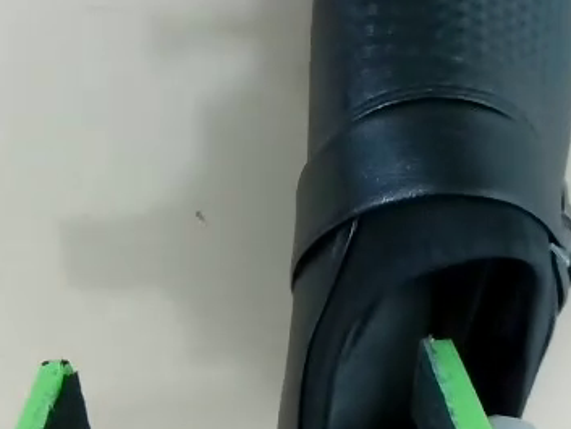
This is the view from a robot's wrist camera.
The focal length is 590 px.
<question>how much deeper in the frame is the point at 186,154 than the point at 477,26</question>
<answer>about 68 millimetres</answer>
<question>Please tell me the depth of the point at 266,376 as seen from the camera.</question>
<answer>about 231 millimetres</answer>
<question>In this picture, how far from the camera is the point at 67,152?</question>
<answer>about 205 millimetres</answer>
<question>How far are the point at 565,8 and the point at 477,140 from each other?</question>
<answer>about 67 millimetres</answer>
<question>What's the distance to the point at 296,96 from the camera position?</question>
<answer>about 201 millimetres</answer>
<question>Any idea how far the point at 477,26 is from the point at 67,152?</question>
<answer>about 147 millimetres</answer>
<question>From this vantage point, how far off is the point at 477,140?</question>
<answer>about 125 millimetres</answer>
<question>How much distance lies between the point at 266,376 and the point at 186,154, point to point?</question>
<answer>about 94 millimetres</answer>
